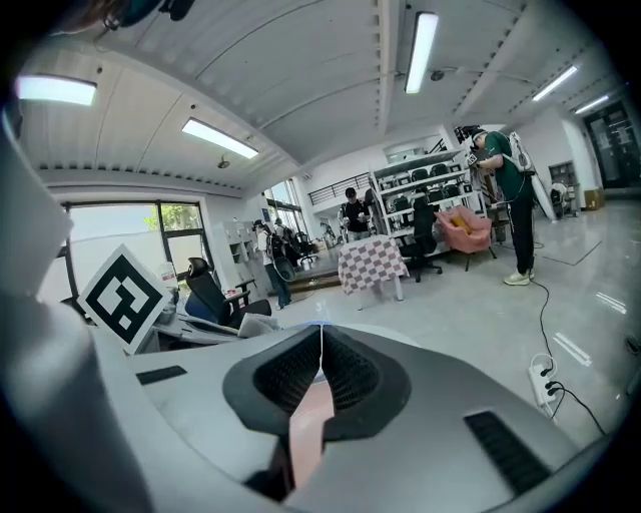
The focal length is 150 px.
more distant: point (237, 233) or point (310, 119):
point (237, 233)
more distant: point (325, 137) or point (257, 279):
point (257, 279)
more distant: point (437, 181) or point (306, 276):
point (306, 276)
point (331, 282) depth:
277 cm
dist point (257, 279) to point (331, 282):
155 cm
